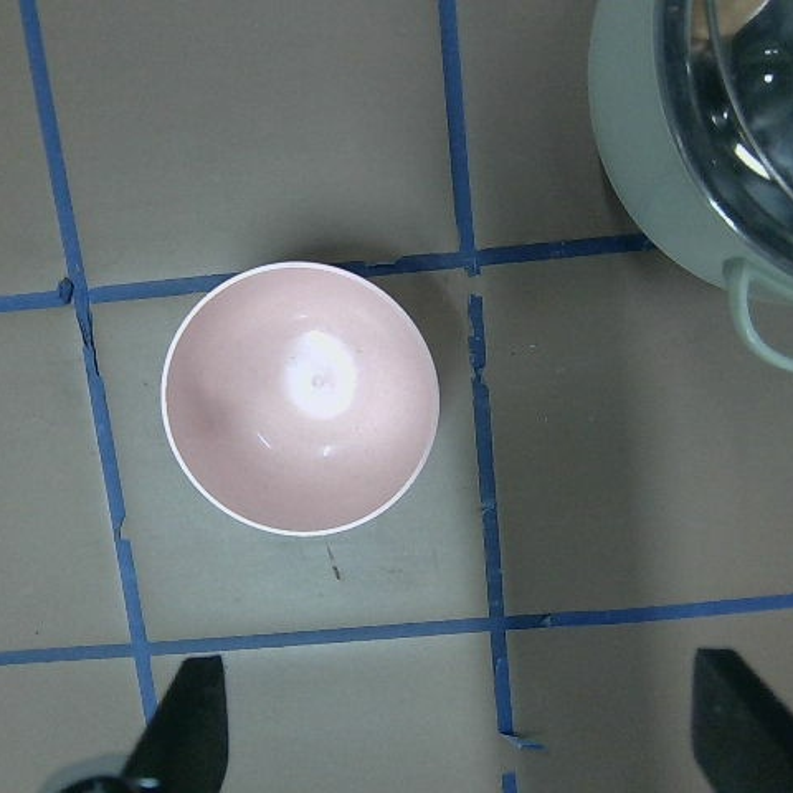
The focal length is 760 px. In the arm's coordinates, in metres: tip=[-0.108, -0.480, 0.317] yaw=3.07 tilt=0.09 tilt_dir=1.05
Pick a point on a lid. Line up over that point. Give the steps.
Lid: pixel (792, 98)
Going straight down, the gripper lands at: (436, 418)
Gap right in the picture ≈ 0.184 m
Gap up in the picture ≈ 0.164 m
Picture right, in the arm's axes = (cos(yaw), sin(yaw)) = (cos(3.07), sin(3.07)) = (-0.997, 0.072)
Picture up, in the arm's axes = (-sin(yaw), cos(yaw)) = (-0.072, -0.997)
Move = gap right × picture right + gap up × picture up = 0.184 × (-0.997, 0.072) + 0.164 × (-0.072, -0.997) = (-0.195, -0.150) m
Goal = tip + move = (-0.108, -0.480) + (-0.195, -0.150) = (-0.303, -0.630) m
Distance to move = √((-0.195)² + (-0.150)²) = 0.246 m
Lined up to begin with (within 0.02 m)? 0.246 ≥ 0.02, so no
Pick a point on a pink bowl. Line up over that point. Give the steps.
Pink bowl: pixel (299, 379)
Going straight down, the gripper lands at: (436, 418)
Gap right in the picture ≈ -0.082 m
Gap up in the picture ≈ 0.013 m
Picture right, in the arm's axes = (cos(yaw), sin(yaw)) = (cos(3.07), sin(3.07)) = (-0.997, 0.072)
Picture up, in the arm's axes = (-sin(yaw), cos(yaw)) = (-0.072, -0.997)
Move = gap right × picture right + gap up × picture up = -0.082 × (-0.997, 0.072) + 0.013 × (-0.072, -0.997) = (0.081, -0.019) m
Goal = tip + move = (-0.108, -0.480) + (0.081, -0.019) = (-0.027, -0.499) m
Distance to move = √(0.081² + (-0.019)²) = 0.083 m
Lined up to begin with (within 0.02 m)? 0.083 ≥ 0.02, so no
